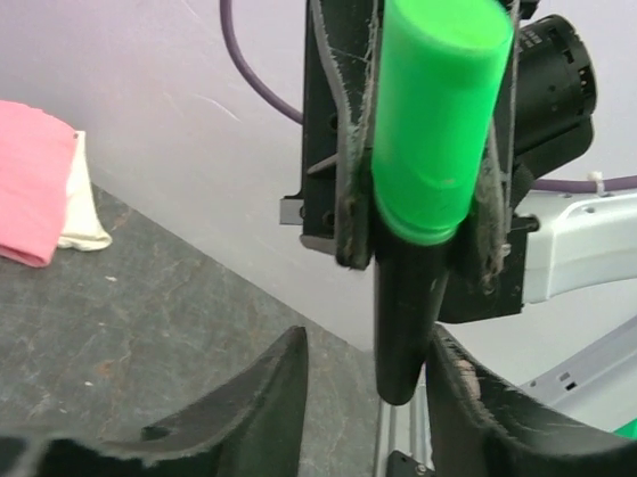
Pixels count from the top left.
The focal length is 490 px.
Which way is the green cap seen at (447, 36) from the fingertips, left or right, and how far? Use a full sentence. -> The left-right offset of the green cap with respect to the end effector is 1.1 centimeters right.
